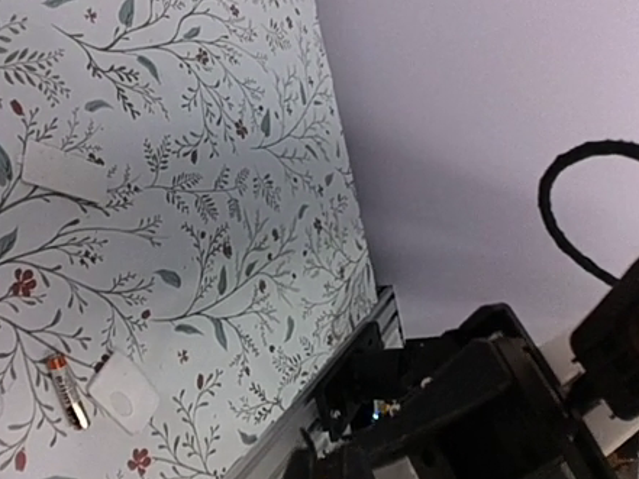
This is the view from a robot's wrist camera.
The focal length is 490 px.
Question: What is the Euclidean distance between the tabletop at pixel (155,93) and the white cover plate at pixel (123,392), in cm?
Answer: Roughly 20.8 centimetres

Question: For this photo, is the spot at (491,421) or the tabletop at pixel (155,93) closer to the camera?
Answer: The spot at (491,421)

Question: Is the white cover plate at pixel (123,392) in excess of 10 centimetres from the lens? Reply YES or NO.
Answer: YES

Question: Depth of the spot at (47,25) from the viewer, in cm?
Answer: Roughly 24.5 centimetres

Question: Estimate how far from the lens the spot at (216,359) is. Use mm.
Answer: Roughly 360 millimetres

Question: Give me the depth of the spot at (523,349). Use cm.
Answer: Roughly 17.4 centimetres

